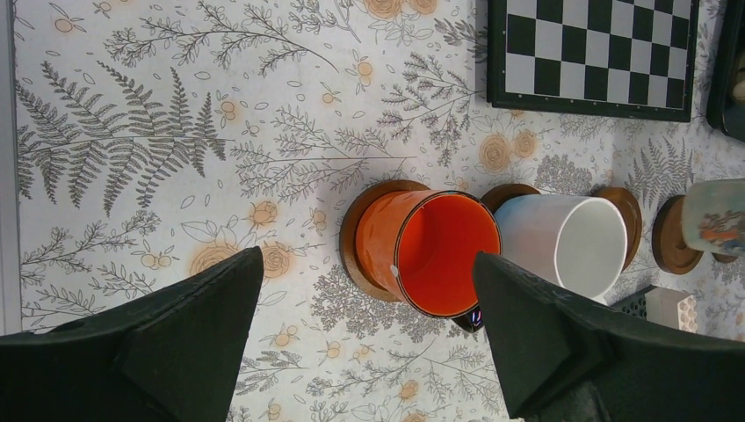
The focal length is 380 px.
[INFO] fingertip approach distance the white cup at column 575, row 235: 5 in
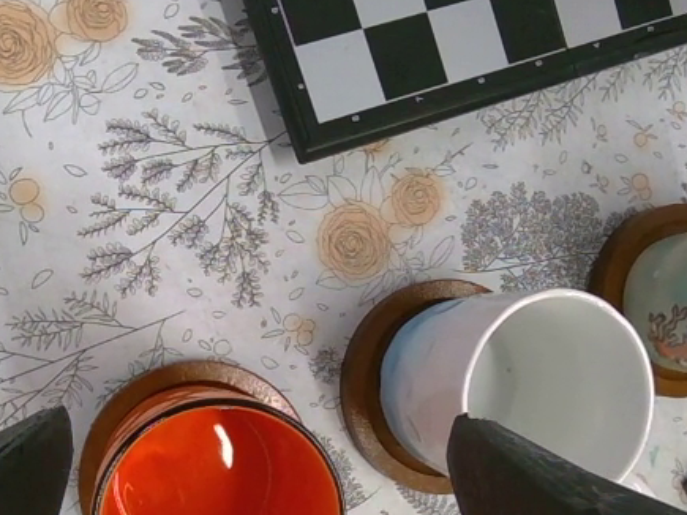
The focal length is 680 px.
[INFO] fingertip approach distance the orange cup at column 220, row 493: 3 in
